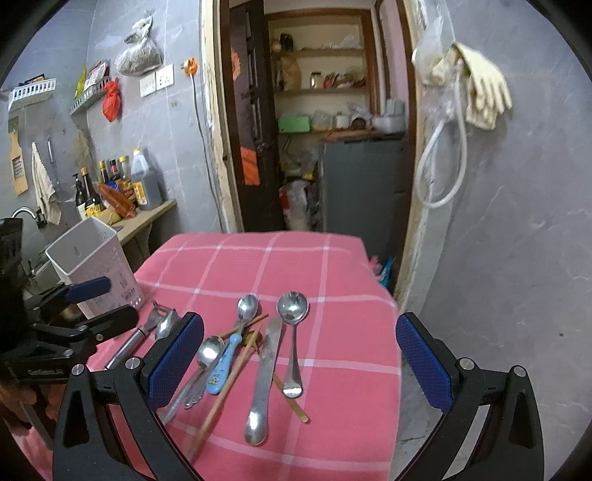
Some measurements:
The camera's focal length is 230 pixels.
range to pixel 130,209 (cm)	69.1
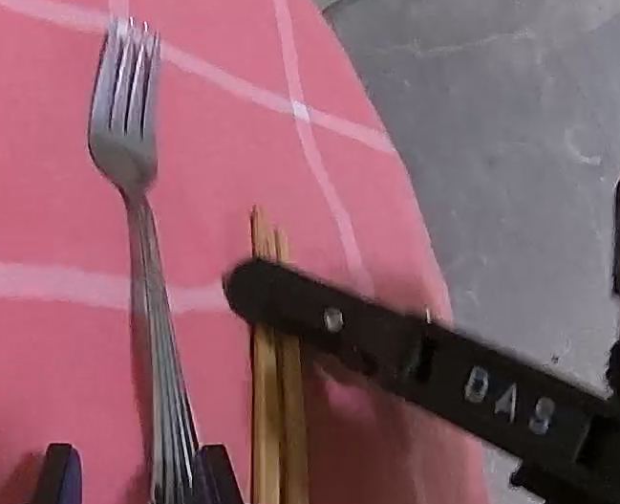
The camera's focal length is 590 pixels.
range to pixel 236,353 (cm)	17.1
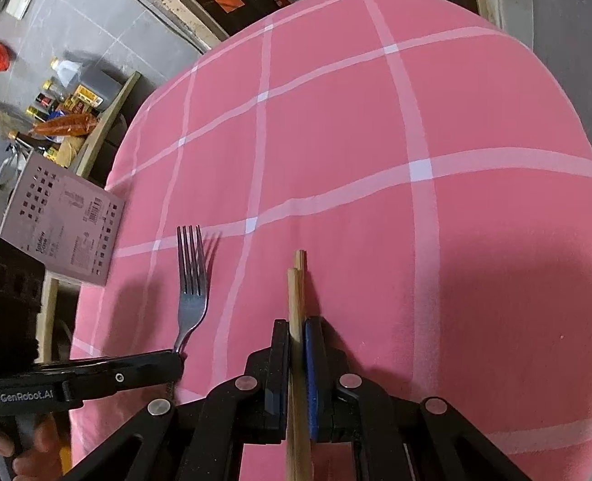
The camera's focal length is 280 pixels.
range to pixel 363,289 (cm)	10.4
